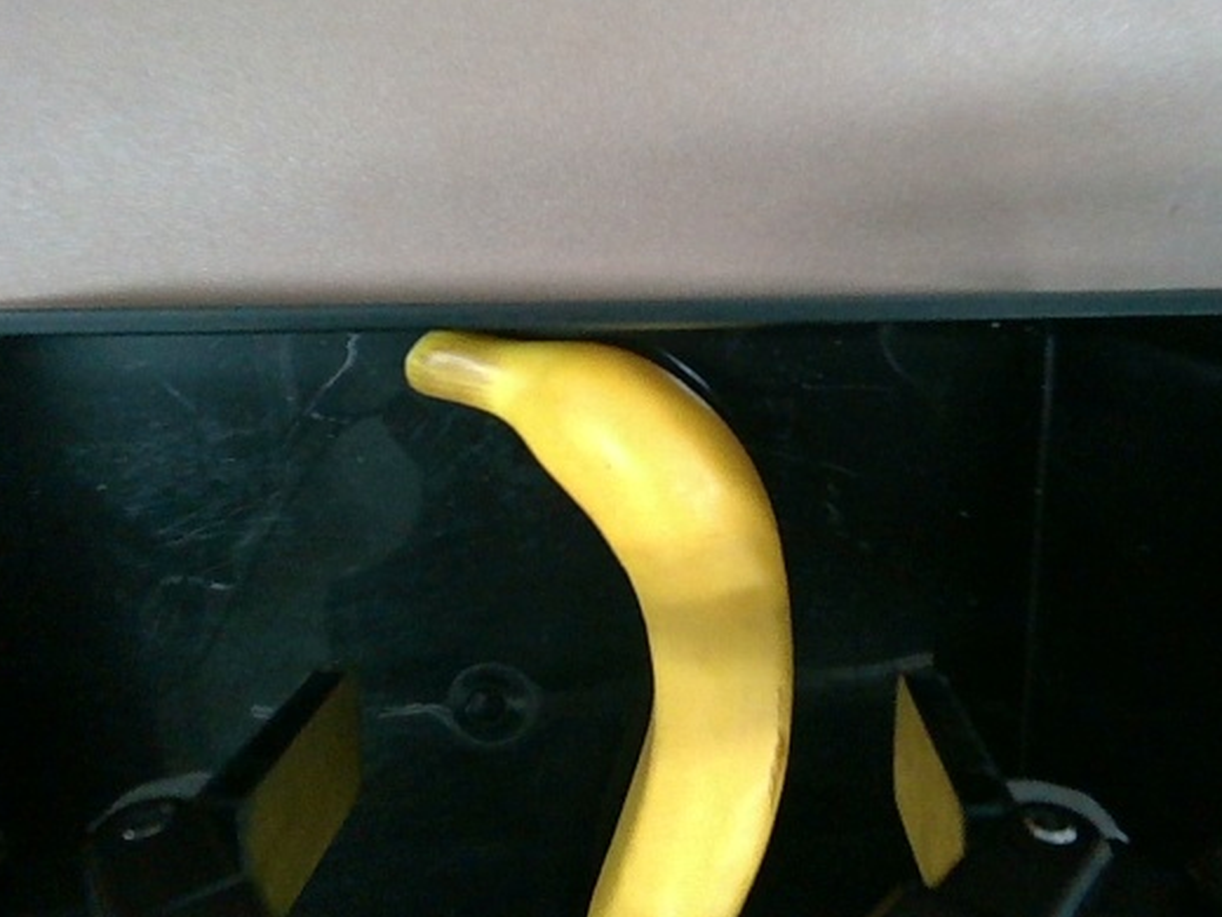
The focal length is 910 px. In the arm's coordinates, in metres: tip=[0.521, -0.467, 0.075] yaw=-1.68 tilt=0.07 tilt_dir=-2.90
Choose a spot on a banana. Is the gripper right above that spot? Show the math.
Banana: at (621, 433)
Where the gripper would land: (634, 624)
Gap right in the picture: about -0.002 m
Gap up in the picture: about 0.044 m
Picture right, in the arm's axes = (cos(yaw), sin(yaw)) = (cos(-1.68), sin(-1.68)) = (-0.109, -0.994)
Picture up, in the arm's axes = (-sin(yaw), cos(yaw)) = (0.994, -0.109)
Move = gap right * picture right + gap up * picture up = -0.002 * (-0.109, -0.994) + 0.044 * (0.994, -0.109) = (0.044, -0.003) m
New position = tip + move = (0.521, -0.467) + (0.044, -0.003) = (0.565, -0.470) m
Length of the move = sqrt(0.044^2 + (-0.003)^2) = 0.044 m
Lined up (within 0.02 m)? 0.044 >= 0.02, so no
